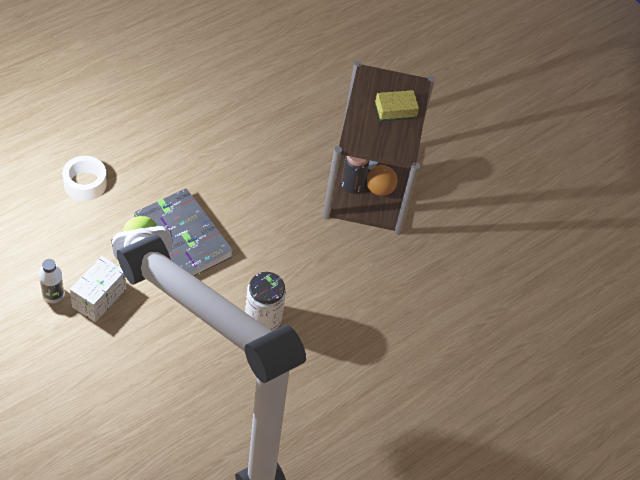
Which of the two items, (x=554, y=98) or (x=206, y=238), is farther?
(x=554, y=98)

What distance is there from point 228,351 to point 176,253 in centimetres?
27.9

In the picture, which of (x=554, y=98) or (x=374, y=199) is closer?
(x=374, y=199)

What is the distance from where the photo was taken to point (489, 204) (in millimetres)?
3117

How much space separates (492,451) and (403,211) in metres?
0.617

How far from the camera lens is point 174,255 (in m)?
2.894

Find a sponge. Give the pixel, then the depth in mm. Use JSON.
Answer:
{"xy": [396, 105], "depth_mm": 2869}

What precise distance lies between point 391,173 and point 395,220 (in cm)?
11.8

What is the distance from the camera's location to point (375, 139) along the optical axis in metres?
2.853

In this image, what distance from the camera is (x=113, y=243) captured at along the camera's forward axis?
243.4 cm

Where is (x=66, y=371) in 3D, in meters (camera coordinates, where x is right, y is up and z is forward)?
(-0.567, -0.294, 2.726)

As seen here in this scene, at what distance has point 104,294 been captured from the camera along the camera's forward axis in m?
2.764

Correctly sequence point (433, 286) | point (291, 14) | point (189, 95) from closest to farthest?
point (433, 286) → point (189, 95) → point (291, 14)

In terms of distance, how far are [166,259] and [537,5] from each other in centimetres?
172.4

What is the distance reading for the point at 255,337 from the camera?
6.856 feet

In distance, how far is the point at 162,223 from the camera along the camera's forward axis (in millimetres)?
2943

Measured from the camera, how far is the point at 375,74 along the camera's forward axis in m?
2.970

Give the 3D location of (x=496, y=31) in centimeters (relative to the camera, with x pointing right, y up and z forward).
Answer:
(50.4, 59.5, 347.6)
